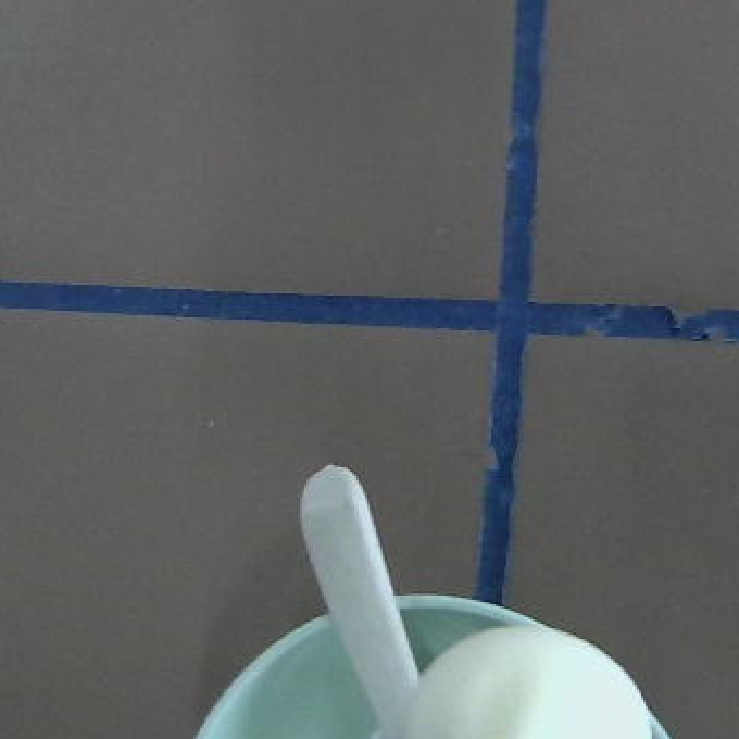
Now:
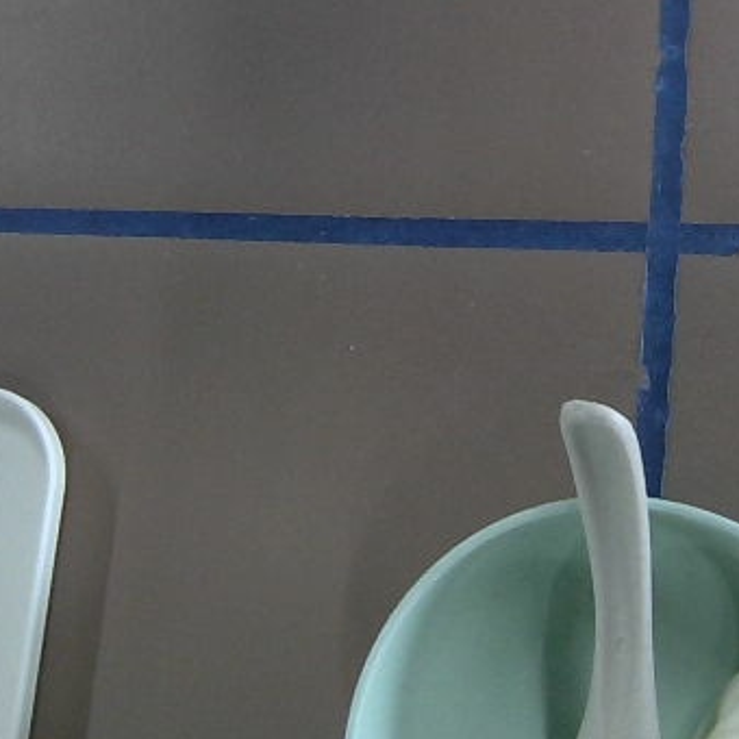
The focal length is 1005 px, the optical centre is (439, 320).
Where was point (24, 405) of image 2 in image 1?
out of view
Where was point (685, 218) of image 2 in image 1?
[533, 297]
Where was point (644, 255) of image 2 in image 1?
[493, 334]
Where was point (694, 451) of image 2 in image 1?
[537, 532]
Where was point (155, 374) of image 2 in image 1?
[21, 448]
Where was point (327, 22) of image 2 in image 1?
[195, 94]
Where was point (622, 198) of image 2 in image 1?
[473, 276]
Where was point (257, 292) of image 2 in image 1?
[121, 366]
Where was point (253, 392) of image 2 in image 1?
[115, 467]
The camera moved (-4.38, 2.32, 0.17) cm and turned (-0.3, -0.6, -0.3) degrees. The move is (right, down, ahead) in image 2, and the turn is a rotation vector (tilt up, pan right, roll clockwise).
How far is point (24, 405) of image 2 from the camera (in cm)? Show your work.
In image 1: out of view, so can't triangulate
Depth by eye ≈ 35.5 cm
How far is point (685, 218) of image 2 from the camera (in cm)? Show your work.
In image 1: (533, 297)
Lens distortion: small
With the camera's turn undone = (533, 297) rotated by (0.3, 0.6, 0.3) degrees = (544, 292)
Disparity in x = 544 - 685 = -141 px
Pixels from centre = 544 - 439 = 105 px
Depth = (focal length × move right - pixels from centre × move ahead) / disparity = (1005 × (-4.38) - 105 × 0.17) / (-141) = (-4401.9 - 17.85) / (-141) = -4419.75 / (-141) = 31.3 cm
